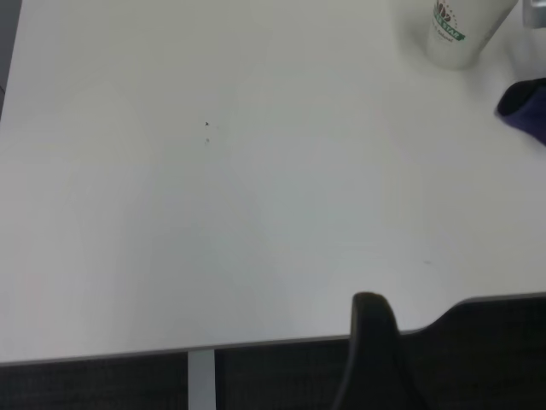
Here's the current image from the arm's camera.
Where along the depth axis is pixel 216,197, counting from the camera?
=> 520 millimeters
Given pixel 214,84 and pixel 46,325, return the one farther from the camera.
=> pixel 214,84
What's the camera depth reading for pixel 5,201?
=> 514 millimeters
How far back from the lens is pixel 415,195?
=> 525 millimeters
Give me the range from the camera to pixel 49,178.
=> 525 millimeters
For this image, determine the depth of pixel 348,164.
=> 539 millimeters
